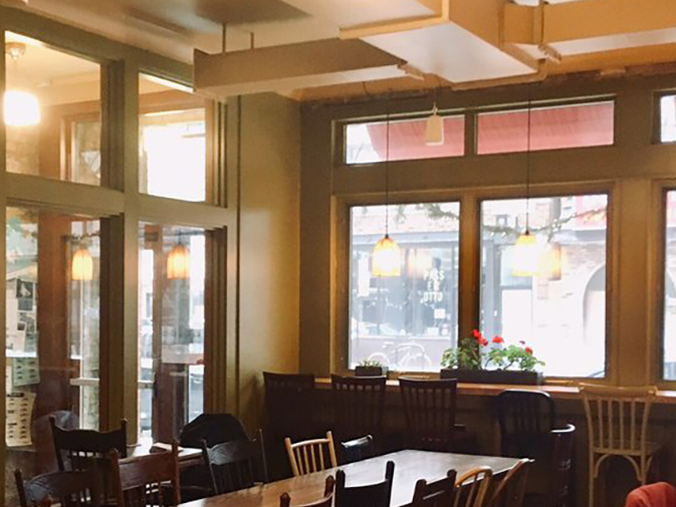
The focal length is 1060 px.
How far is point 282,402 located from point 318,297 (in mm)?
1006

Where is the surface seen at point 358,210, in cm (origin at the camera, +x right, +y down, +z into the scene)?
(15, -33, 823)

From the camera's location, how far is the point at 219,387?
719 cm

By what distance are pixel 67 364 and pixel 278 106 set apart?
110 inches

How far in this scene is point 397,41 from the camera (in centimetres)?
529

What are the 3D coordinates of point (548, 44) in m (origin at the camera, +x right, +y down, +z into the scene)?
(1.08, -1.07, 5.64)

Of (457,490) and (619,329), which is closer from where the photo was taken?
(457,490)

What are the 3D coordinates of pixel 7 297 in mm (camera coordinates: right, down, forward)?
(-1760, 233, 5574)

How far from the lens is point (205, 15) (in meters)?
6.25

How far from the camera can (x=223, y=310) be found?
285 inches

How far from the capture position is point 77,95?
243 inches

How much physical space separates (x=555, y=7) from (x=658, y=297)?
2.45 m

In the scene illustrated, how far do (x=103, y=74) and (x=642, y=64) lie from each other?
3.51 m

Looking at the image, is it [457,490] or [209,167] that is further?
[209,167]

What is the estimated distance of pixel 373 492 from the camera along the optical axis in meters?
3.75

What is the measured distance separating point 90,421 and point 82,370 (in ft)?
0.98

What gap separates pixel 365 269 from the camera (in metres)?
8.19

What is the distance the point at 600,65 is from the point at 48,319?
4.00 m

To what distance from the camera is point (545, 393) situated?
6.61 metres

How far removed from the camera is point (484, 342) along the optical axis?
24.8 ft

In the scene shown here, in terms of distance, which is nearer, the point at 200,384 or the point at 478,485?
the point at 478,485

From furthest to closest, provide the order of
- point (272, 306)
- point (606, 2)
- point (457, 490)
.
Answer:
point (272, 306), point (606, 2), point (457, 490)

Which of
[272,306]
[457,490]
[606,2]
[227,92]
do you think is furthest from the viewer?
[272,306]
